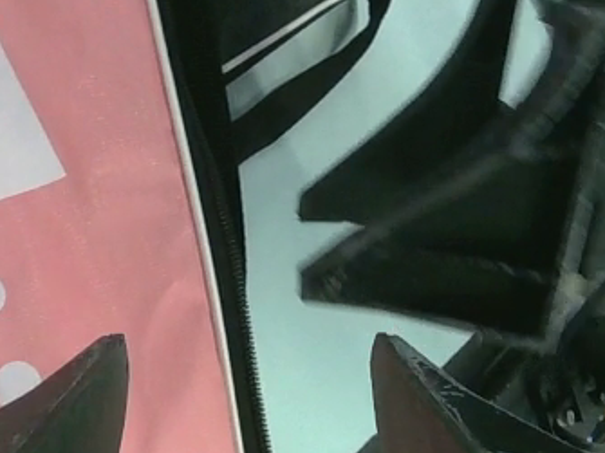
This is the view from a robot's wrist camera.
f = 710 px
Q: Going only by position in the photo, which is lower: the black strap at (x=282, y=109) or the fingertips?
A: The fingertips
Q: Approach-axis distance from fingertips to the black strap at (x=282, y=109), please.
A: 0.187 meters
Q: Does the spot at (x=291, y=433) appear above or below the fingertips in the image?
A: Below
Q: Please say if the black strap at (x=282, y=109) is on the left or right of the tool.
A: Right
